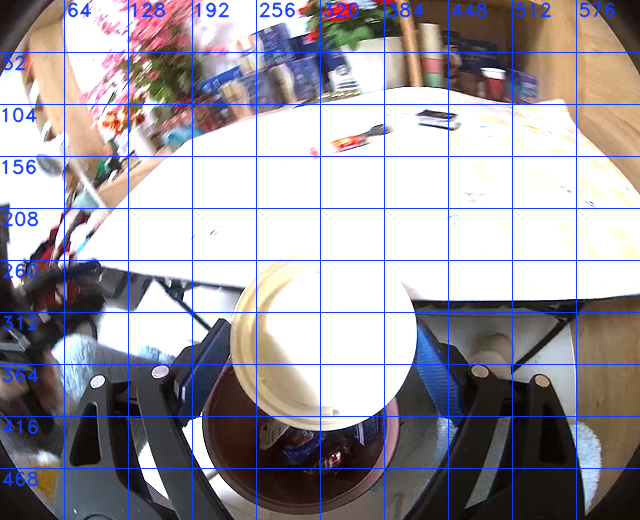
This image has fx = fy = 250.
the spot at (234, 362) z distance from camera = 105 mm.
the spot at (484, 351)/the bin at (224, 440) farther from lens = The spot at (484, 351).
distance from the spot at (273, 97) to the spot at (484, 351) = 1016 mm.
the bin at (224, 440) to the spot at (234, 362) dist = 285 mm.
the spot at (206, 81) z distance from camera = 810 mm.
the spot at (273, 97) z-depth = 746 mm.
